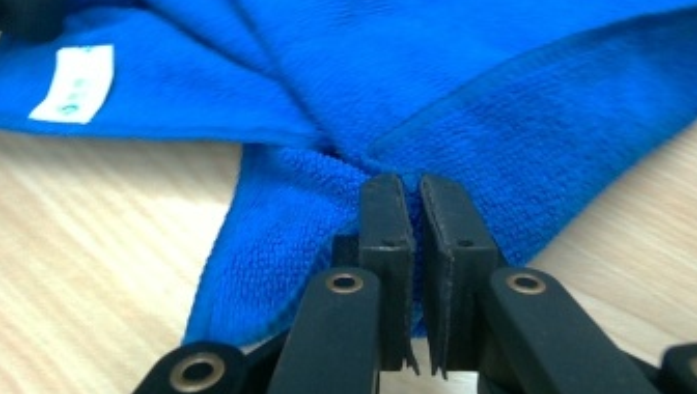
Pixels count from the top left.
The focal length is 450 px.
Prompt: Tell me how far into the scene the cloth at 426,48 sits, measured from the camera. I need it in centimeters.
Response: about 15.7 cm

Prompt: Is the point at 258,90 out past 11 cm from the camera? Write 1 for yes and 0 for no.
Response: 1

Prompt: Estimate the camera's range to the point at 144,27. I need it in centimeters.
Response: about 17.7 cm

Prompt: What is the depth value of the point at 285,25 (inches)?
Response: about 6.5 in

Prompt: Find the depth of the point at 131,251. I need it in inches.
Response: about 5.7 in

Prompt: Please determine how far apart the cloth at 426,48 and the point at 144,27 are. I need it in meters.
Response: about 0.110 m

